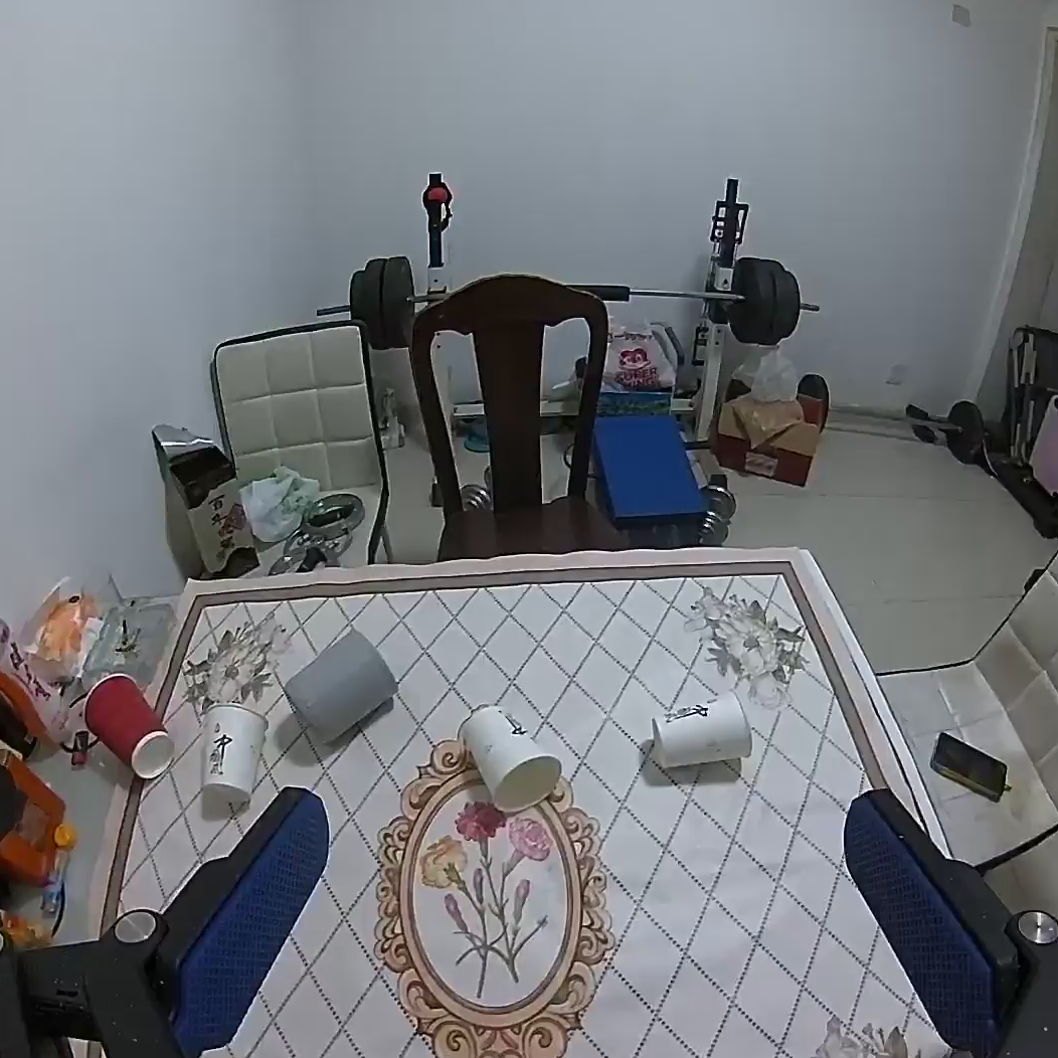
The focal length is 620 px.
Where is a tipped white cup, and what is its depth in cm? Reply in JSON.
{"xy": [513, 755], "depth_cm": 55.9}
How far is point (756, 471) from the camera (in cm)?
229.9
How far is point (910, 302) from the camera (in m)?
2.282
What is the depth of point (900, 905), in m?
0.087
